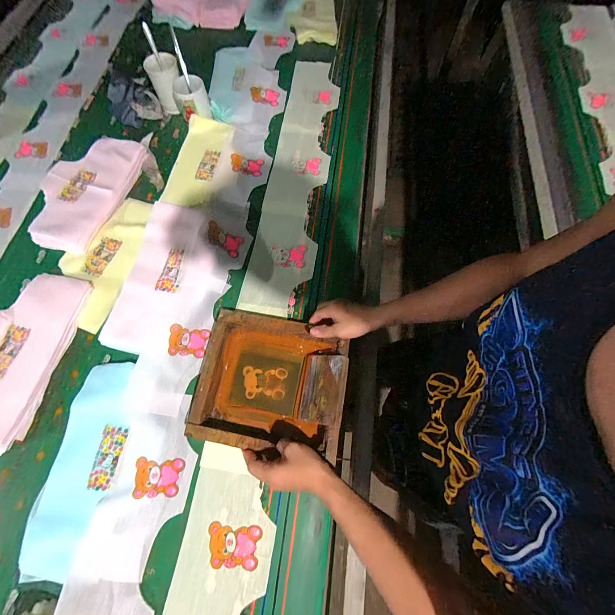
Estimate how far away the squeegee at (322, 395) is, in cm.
52.7
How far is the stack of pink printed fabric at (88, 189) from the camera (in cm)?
72.0
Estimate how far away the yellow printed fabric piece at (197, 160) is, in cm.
74.6
